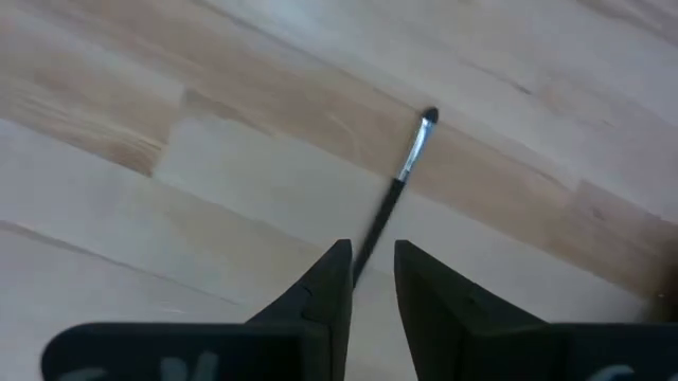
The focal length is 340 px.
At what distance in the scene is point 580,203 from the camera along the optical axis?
0.177 metres

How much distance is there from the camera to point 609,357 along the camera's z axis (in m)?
0.036

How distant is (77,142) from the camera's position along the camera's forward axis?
0.146m

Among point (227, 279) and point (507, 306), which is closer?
point (507, 306)

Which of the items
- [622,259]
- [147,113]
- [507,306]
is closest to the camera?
[507,306]

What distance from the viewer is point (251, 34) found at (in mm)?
144

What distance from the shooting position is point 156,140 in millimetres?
149

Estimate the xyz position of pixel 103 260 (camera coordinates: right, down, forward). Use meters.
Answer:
(-0.110, 0.032, 0.158)

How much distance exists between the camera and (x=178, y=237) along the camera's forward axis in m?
0.159

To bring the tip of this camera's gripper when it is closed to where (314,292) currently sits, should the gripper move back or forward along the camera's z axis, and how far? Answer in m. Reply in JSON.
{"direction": "back", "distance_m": 0.039}

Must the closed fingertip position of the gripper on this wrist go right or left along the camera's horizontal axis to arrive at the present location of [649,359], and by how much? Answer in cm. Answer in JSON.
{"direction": "right", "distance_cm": 2.3}

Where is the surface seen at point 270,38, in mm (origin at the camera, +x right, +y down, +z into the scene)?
(-29, -65, 145)

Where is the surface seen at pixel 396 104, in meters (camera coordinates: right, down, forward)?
(0.026, -0.040, 0.156)

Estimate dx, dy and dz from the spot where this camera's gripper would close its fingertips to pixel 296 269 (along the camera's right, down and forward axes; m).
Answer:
(-0.032, 0.019, 0.060)

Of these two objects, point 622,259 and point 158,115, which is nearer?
point 158,115

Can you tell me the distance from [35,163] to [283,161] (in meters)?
0.105

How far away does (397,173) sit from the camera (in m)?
0.163

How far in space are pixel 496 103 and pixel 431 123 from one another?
1.27 inches

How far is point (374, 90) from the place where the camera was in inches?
6.06

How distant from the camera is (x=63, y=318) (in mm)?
162

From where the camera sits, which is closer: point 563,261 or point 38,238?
point 38,238

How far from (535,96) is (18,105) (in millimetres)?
226

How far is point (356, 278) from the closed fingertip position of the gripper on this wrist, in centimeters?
6.9

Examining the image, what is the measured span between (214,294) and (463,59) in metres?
0.161

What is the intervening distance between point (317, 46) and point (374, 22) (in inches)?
1.05

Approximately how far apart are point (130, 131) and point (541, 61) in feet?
0.616

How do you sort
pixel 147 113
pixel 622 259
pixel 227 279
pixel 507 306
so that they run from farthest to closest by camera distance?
pixel 622 259
pixel 227 279
pixel 147 113
pixel 507 306
